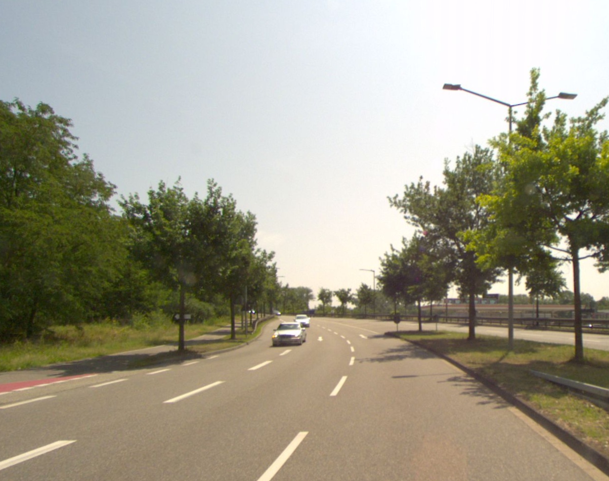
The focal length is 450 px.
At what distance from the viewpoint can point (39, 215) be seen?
91.7 feet

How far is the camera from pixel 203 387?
487 inches

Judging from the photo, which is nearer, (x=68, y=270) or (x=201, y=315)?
(x=68, y=270)

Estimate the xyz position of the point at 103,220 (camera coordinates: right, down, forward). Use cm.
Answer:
(-1167, -81, 3216)

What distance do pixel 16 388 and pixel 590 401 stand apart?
15.8 metres

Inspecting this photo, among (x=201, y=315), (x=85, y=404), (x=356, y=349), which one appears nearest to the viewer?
(x=85, y=404)

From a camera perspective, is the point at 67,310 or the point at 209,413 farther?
the point at 67,310

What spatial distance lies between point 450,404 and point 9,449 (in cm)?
682

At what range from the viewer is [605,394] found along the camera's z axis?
22.6 ft

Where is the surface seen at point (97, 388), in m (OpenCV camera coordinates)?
(-5.45, 4.19, 13.57)

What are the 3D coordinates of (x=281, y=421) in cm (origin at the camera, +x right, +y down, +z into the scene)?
(-34, 305, 749)

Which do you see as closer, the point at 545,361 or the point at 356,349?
the point at 545,361

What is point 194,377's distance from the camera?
48.1 ft

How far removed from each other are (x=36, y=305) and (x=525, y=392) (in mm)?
30186

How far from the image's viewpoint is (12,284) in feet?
83.4

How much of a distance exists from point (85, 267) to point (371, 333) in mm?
19397

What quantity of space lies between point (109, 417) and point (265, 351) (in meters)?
16.1

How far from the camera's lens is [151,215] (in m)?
23.5

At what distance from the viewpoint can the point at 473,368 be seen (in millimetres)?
11381

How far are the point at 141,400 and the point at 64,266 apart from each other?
19.9 meters

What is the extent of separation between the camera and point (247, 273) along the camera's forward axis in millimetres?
32629

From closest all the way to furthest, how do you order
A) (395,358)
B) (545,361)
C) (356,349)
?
1. (545,361)
2. (395,358)
3. (356,349)

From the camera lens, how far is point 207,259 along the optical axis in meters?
23.5
